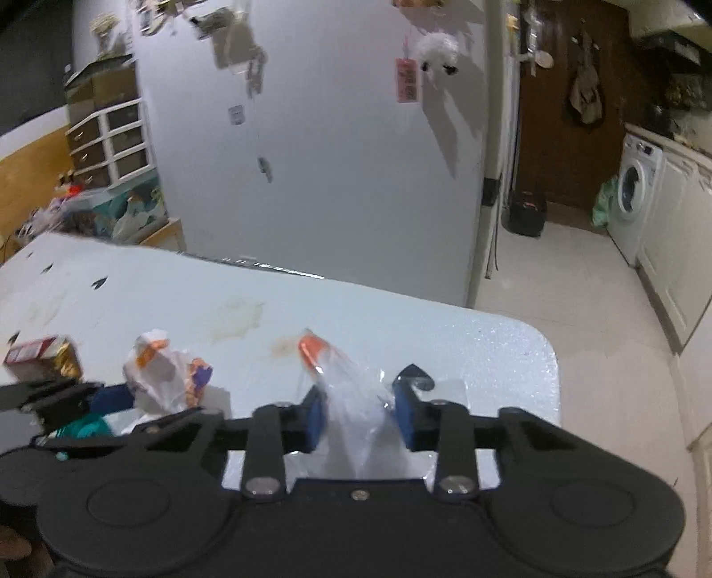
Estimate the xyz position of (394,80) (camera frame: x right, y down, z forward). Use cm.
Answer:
(6.8, -50.1, 60.2)

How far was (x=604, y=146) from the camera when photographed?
6.238 feet

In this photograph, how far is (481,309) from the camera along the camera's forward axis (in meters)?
1.435

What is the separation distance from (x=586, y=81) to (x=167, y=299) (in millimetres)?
2911

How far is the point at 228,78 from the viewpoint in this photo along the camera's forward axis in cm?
71.8

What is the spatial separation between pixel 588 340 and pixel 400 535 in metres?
1.557

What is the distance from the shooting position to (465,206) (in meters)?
0.734

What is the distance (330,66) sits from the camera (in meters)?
0.624

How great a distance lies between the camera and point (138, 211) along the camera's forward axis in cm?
100.3

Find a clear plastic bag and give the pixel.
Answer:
(352, 400)

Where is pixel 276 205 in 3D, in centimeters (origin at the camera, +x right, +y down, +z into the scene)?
(-26.2, -30.8, 93.6)

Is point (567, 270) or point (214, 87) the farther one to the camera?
point (567, 270)

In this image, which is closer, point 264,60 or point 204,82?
point 264,60

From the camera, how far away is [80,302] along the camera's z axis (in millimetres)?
317

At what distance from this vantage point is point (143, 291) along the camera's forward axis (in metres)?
0.320

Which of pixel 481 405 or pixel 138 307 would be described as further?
pixel 138 307

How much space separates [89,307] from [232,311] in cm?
22.1

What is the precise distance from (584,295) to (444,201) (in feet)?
4.022
